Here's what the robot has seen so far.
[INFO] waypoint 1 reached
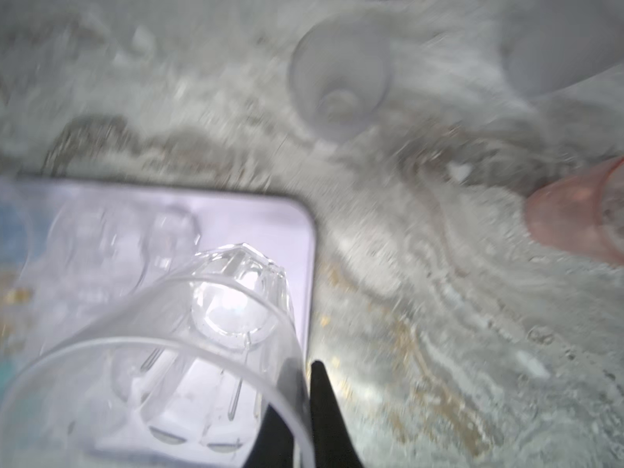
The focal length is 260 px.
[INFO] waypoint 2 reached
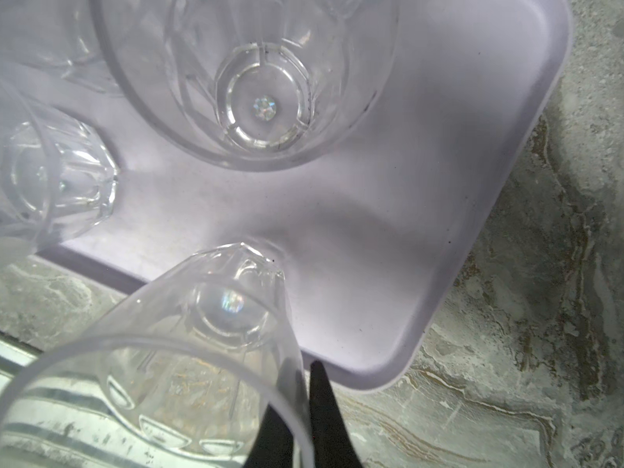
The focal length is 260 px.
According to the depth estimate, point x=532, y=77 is 0.18 m from the camera.
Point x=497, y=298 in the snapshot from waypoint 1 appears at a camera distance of 0.25 m.
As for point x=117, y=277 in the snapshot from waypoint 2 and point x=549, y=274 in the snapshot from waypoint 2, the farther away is point x=549, y=274 in the snapshot from waypoint 2.
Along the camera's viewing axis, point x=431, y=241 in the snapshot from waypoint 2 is 0.18 m out.
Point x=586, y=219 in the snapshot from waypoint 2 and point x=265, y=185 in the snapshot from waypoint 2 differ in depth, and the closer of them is point x=265, y=185 in the snapshot from waypoint 2.
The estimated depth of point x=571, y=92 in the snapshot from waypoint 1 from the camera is 0.25 m.
